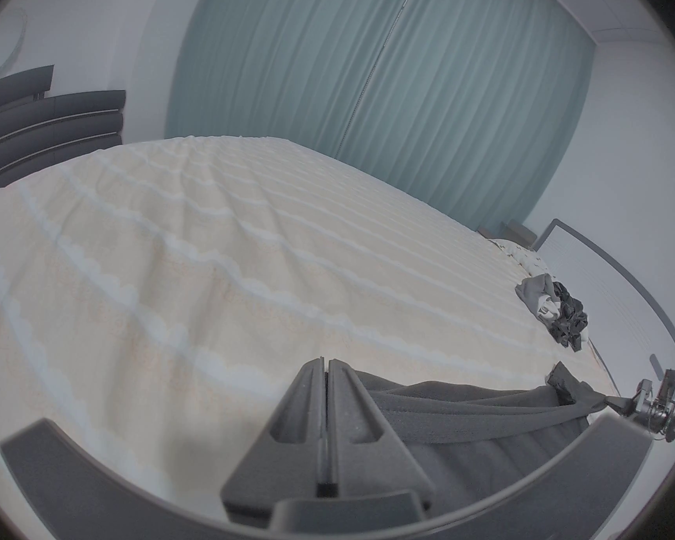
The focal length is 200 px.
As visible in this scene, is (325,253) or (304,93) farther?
(304,93)

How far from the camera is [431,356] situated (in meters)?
0.192

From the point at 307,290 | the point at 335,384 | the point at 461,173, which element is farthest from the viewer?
the point at 461,173

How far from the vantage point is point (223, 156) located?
0.408 m

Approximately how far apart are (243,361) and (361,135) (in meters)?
1.529

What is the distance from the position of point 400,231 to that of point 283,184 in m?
0.286

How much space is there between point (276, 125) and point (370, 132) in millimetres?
689

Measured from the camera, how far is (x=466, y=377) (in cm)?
18.7

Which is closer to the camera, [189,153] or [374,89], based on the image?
[189,153]

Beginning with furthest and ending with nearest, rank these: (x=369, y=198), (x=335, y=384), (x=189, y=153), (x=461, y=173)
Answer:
(x=461, y=173)
(x=369, y=198)
(x=189, y=153)
(x=335, y=384)

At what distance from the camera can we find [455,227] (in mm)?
938

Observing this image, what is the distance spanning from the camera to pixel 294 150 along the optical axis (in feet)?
2.673

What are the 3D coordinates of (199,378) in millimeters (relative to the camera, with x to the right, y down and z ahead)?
(-80, 65, 97)

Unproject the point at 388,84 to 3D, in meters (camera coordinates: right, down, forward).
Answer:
(0.362, -1.233, 1.031)

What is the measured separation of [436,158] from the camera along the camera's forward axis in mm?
1281

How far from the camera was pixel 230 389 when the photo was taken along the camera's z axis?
0.102 metres

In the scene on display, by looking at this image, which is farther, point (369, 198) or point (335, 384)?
point (369, 198)

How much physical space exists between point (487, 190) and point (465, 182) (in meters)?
0.219

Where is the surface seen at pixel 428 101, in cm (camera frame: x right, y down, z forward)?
(64.4, -113.5, 106.1)

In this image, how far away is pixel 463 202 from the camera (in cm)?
144.8

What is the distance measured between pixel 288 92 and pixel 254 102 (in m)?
0.279

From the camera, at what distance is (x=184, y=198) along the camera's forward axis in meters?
0.217

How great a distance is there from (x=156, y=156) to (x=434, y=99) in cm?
159.3
